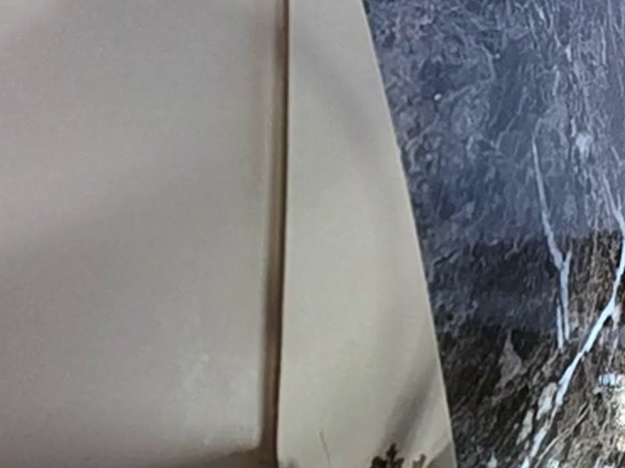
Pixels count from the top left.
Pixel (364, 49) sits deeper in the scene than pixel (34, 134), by 4.0 cm.
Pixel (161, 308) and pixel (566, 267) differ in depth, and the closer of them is pixel (161, 308).
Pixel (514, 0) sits 14.6 cm from the camera.
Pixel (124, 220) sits 7.6 cm from the camera.
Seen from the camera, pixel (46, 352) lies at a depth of 6.9 cm.
